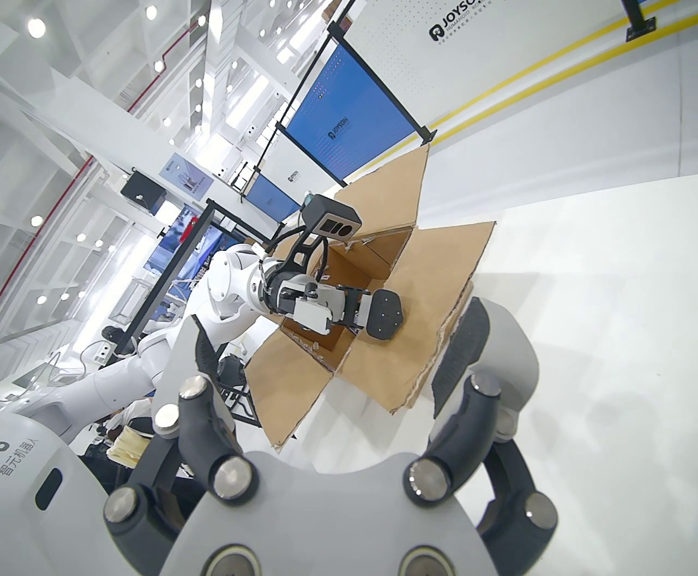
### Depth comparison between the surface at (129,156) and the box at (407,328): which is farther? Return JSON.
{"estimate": "surface at (129,156)"}

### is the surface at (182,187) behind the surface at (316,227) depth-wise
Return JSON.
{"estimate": true}

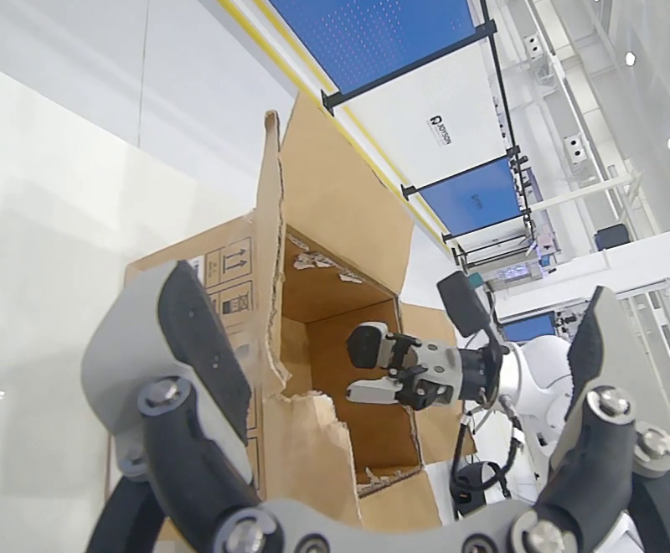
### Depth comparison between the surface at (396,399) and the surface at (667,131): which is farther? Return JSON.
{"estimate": "surface at (667,131)"}

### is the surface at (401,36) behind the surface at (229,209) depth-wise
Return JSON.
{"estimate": true}

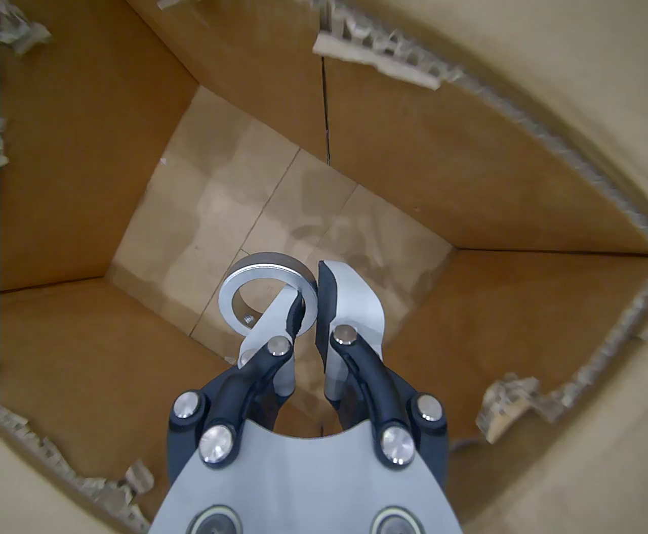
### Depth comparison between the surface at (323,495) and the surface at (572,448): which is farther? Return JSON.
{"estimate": "surface at (572,448)"}

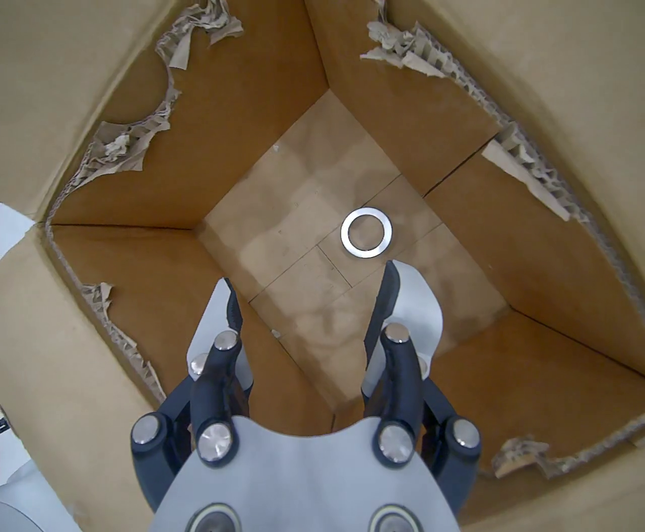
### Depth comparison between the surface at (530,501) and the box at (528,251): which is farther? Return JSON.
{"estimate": "box at (528,251)"}

